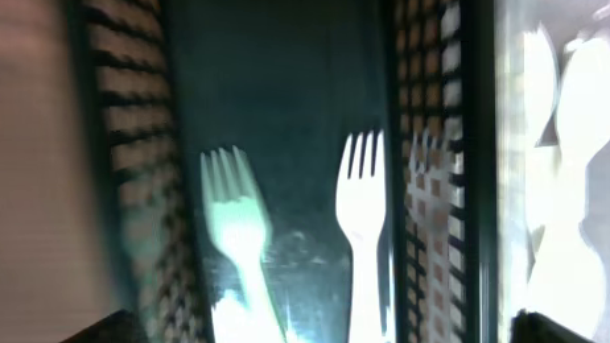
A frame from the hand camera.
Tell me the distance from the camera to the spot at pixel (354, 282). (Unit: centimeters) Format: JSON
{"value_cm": 22.3}
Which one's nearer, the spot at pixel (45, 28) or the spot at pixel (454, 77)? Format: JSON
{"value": "spot at pixel (454, 77)"}
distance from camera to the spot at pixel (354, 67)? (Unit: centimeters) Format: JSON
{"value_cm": 20.7}
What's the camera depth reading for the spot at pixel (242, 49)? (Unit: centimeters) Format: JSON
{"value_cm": 20.1}
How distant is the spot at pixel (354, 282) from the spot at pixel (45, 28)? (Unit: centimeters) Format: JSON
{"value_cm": 19.0}
